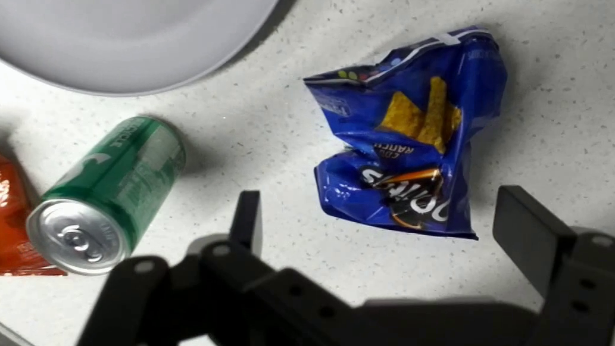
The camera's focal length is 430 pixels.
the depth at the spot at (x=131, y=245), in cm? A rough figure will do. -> It's about 24 cm away.
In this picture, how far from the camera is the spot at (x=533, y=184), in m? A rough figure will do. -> Estimated at 0.31 m.
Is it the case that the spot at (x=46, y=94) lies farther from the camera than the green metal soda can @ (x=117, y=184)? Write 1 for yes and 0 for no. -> 1
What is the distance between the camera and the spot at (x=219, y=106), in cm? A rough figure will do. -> About 30 cm.
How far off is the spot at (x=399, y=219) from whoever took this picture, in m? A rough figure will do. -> Maybe 0.26 m.
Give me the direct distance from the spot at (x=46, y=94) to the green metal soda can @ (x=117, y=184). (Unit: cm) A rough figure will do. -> That's roughly 12 cm.
